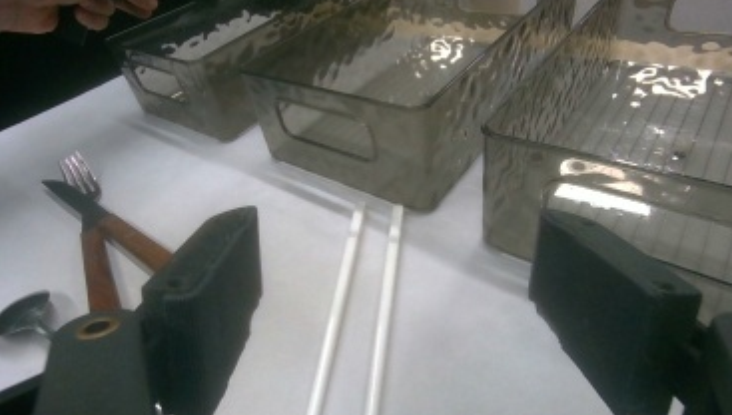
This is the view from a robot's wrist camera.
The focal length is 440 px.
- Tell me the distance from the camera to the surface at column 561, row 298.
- Depth: 9.1 centimetres.
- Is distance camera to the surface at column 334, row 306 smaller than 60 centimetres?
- Yep
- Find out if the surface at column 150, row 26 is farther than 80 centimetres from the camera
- Nope
